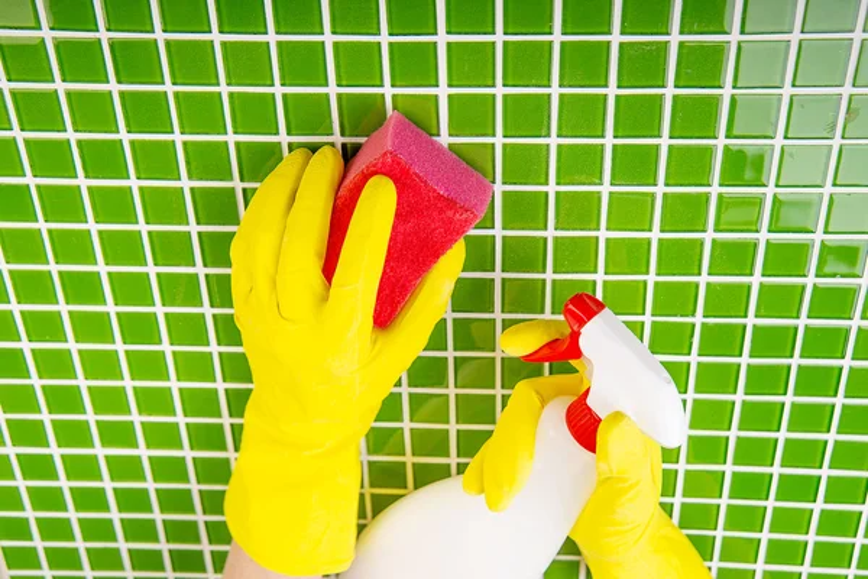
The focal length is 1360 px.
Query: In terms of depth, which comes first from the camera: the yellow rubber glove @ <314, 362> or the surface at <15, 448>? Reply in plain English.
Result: the yellow rubber glove @ <314, 362>
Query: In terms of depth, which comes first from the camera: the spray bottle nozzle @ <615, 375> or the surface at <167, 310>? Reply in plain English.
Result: the spray bottle nozzle @ <615, 375>
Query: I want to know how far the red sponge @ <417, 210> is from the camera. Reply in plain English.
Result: The camera is 32.1 in from the red sponge @ <417, 210>.
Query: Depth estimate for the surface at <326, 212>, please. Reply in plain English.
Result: I'd estimate 32.5 in.
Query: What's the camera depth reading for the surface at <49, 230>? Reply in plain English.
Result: 35.6 in or so.
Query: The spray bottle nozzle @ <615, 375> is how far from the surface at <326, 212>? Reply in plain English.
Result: I'd say 7.9 in.
